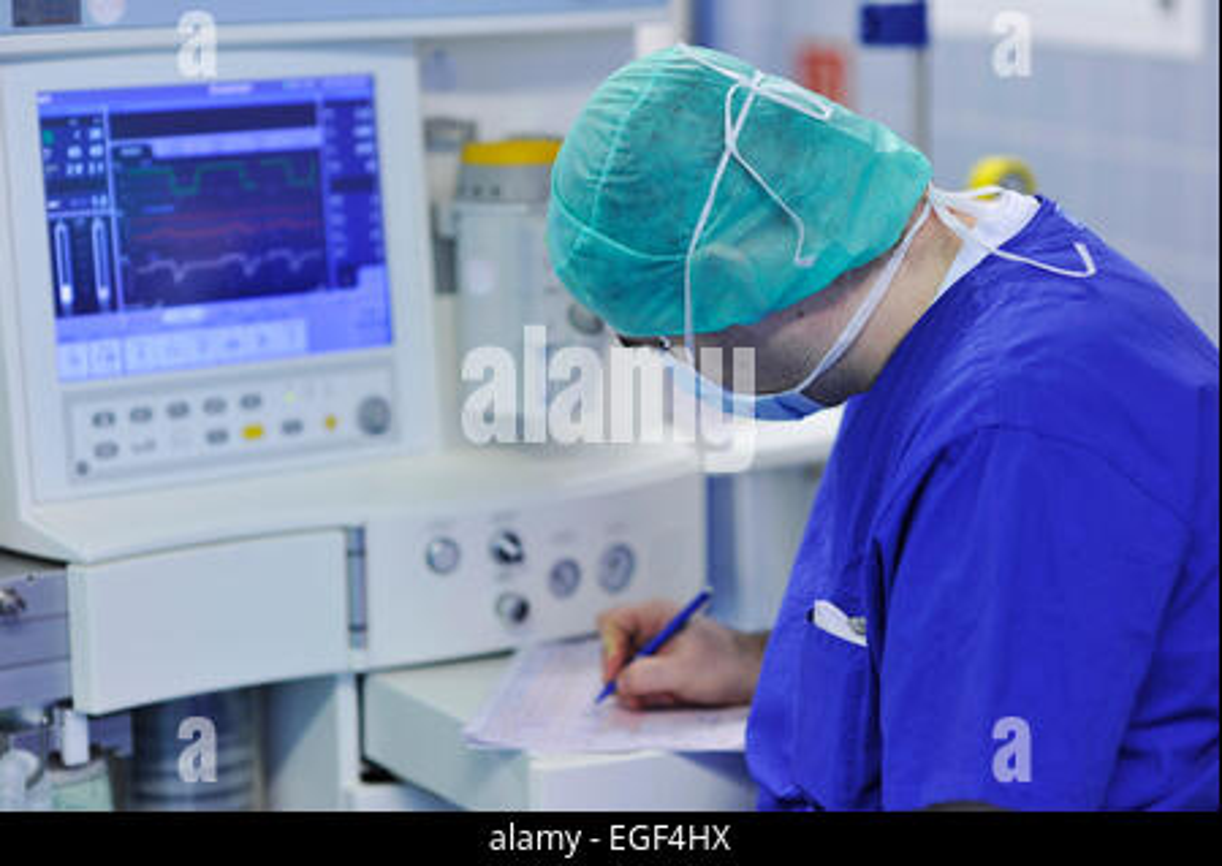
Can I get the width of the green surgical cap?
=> Somewhere near 0.23 m.
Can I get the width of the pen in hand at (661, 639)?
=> Somewhere near 0.01 m.
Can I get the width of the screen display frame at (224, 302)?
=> Somewhere near 0.25 m.
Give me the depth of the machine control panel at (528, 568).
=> It's about 2.30 m away.
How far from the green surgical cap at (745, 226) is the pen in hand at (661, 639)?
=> Around 0.46 m, point to point.
